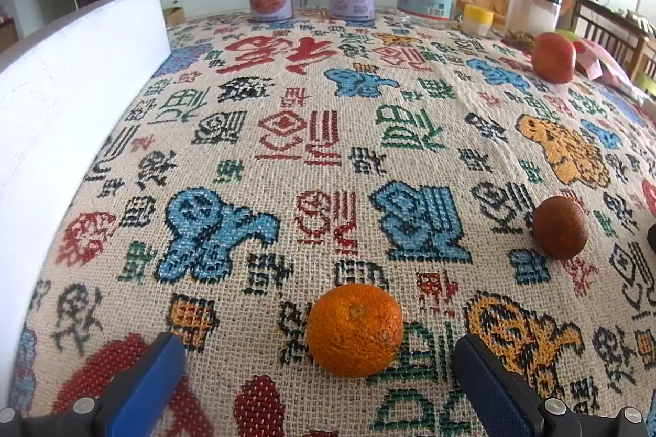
Tell me the distance between the camera and the small mandarin at column 353, row 325. Use m. -> Estimated at 0.094 m.
How far is the red apple at column 555, row 53 from the small mandarin at column 353, row 325? Use m. -> ~0.396 m
Tell me how wide the small mandarin at column 353, row 325 is. Use m. -> I'd estimate 0.030 m.
